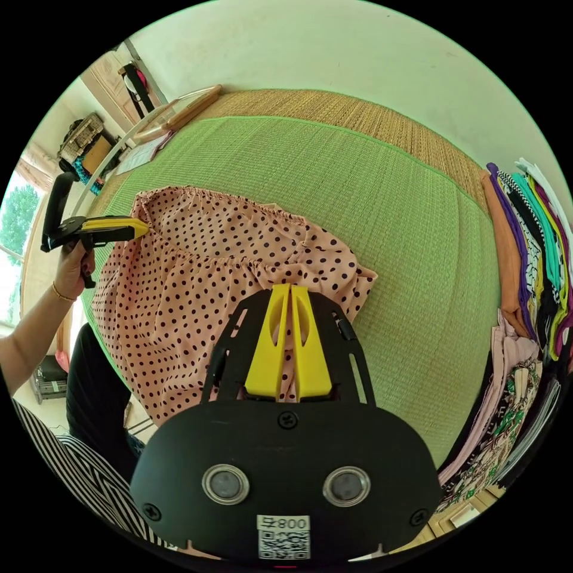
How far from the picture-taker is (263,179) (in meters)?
0.28

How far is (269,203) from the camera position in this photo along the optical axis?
0.875 ft

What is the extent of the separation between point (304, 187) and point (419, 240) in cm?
22.2

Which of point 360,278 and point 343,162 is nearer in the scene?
point 360,278

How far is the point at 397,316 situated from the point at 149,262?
1.444ft

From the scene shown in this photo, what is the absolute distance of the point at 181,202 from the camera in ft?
0.89

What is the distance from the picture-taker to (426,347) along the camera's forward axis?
0.19 metres

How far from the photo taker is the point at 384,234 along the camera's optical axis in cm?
23.6

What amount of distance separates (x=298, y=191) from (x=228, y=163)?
0.625ft

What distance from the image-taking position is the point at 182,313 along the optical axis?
228mm

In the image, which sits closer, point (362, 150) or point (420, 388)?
point (420, 388)

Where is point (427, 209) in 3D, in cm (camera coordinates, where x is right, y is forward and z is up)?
(26.7, 23.1, 15.7)

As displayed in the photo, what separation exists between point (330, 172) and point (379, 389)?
0.38m

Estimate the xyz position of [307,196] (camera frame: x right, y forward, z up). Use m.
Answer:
(0.033, 0.261, 0.163)

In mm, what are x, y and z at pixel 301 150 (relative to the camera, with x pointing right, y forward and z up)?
(28, 281, 297)

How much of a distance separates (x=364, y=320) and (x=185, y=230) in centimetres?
33.2

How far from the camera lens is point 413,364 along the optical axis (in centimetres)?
19.4

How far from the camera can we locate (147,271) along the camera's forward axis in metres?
0.25

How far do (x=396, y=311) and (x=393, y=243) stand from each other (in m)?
0.11

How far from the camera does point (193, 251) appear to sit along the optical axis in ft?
0.82
